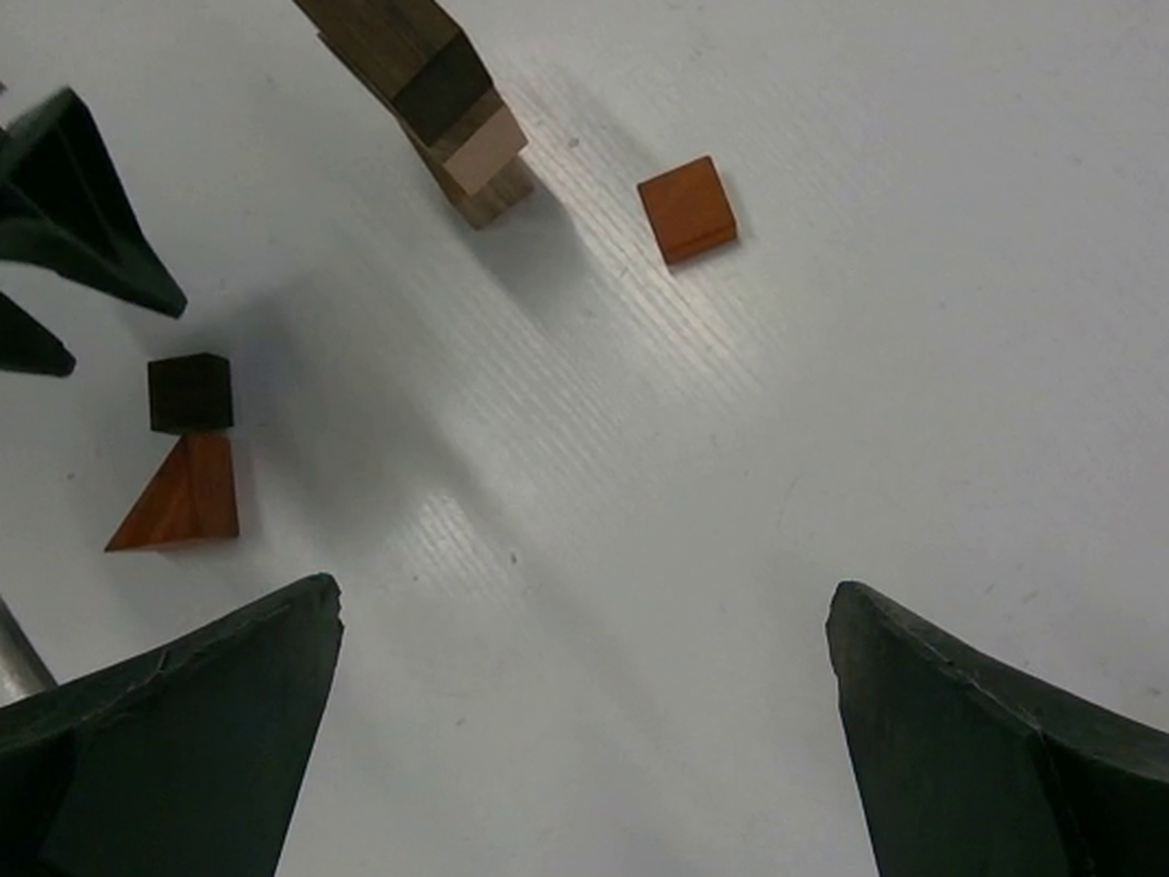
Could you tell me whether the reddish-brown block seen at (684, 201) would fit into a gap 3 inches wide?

Yes

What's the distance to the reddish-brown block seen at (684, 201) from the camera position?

12.6 inches

